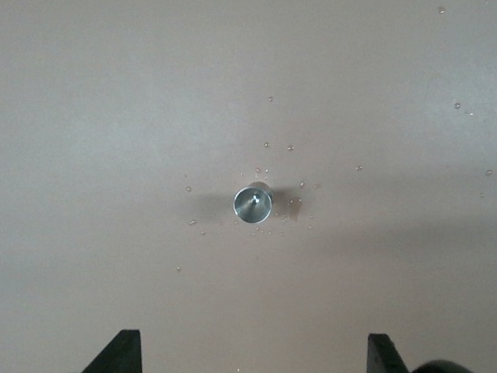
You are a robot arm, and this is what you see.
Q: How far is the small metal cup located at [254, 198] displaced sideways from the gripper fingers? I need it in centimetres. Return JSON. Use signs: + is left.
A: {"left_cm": 2.3}
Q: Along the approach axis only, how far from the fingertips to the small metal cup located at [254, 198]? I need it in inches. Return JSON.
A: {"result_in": 13.9}
